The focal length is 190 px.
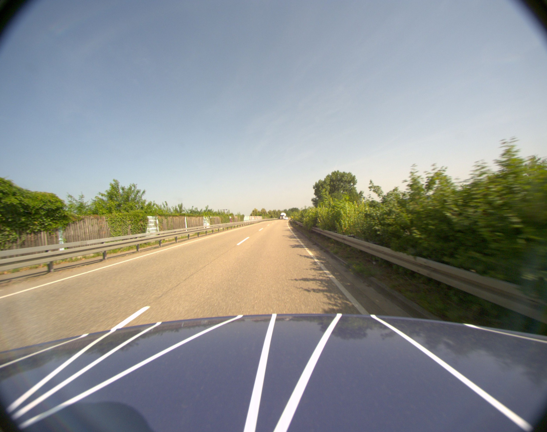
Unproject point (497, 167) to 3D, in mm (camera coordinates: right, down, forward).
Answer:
(2986, -677, 2571)

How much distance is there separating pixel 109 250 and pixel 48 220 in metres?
3.07

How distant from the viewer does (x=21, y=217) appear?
25.4ft

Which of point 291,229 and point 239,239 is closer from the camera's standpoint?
point 239,239

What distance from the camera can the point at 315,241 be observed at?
1093 cm

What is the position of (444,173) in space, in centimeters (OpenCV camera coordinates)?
(410, -108, 462)

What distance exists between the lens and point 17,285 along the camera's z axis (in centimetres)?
548

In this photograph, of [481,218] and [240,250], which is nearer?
[481,218]

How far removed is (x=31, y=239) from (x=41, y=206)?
4.76 ft

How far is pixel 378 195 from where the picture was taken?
5548 millimetres

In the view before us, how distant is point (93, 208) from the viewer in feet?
43.3

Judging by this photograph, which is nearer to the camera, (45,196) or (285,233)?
(45,196)

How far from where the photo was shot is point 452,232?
8.91ft

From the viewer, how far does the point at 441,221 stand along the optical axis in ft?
10.5

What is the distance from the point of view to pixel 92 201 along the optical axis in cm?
1445

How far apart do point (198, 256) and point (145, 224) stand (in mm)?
9032

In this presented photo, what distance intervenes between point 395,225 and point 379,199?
5.06ft

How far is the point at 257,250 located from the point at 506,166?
840 centimetres

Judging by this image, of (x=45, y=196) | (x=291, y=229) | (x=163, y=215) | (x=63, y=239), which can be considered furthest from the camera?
(x=291, y=229)

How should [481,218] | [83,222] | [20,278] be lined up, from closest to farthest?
[481,218] < [20,278] < [83,222]

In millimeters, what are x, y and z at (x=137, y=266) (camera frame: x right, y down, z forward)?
(-5153, 1806, 7220)

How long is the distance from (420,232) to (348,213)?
4677mm

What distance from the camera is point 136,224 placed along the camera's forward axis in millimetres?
13686
